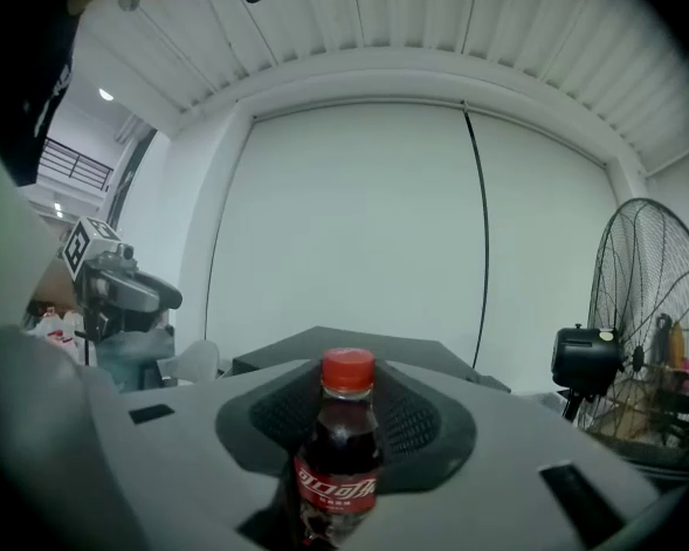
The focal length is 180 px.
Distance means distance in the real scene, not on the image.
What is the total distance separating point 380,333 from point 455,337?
1.232 feet

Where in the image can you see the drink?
[335,466]

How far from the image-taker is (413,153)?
2.880ft

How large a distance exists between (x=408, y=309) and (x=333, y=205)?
68.1cm

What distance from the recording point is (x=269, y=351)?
10.93 inches

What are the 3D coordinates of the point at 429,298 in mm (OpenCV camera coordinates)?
(413, 115, 802)

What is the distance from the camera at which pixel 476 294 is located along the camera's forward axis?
0.752m

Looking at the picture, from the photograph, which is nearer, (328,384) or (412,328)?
(328,384)

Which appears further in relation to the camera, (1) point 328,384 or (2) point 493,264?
(2) point 493,264

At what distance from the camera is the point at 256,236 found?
1.037 metres

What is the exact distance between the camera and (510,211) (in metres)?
0.734

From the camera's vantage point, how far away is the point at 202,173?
0.951 metres

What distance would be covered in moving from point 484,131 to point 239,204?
5.831ft

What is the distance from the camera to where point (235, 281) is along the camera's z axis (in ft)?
3.425

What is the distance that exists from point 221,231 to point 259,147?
70.7 cm

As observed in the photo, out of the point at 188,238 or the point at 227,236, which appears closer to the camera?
the point at 188,238

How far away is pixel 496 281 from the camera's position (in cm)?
73.2

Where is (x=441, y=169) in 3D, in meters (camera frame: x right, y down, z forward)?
(0.550, -0.607, 0.837)
